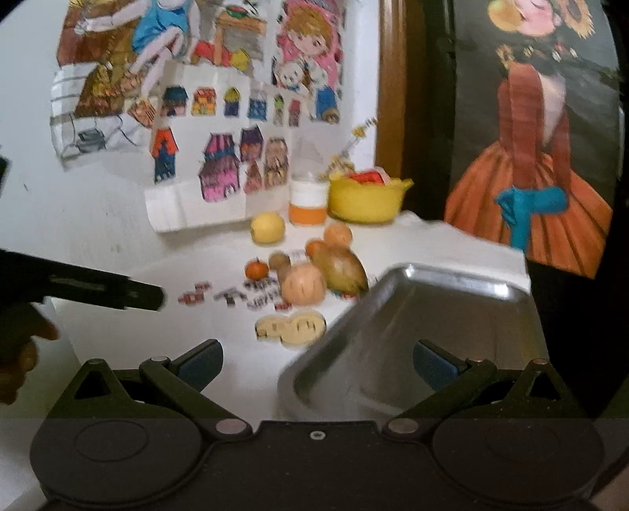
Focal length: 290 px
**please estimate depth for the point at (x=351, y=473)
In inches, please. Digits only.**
1.7

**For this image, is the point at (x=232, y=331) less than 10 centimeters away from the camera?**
No.

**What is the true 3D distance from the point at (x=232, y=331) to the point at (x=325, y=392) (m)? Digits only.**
0.110

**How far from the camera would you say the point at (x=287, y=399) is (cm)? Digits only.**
18.1

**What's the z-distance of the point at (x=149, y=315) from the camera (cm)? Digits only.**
27.4

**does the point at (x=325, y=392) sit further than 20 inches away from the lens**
No.

